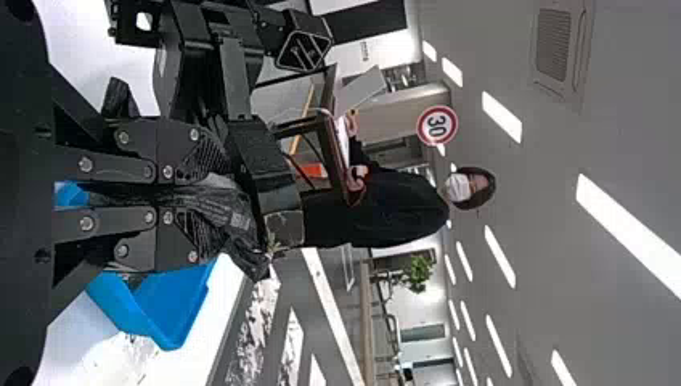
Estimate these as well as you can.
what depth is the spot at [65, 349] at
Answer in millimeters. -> 409 mm
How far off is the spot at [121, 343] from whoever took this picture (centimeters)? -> 49.0 cm
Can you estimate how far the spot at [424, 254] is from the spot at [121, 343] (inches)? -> 251.7 in
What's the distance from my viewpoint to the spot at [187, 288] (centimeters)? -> 56.6 cm
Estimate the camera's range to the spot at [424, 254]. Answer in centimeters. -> 654.8 cm
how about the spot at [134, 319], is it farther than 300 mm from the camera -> Yes
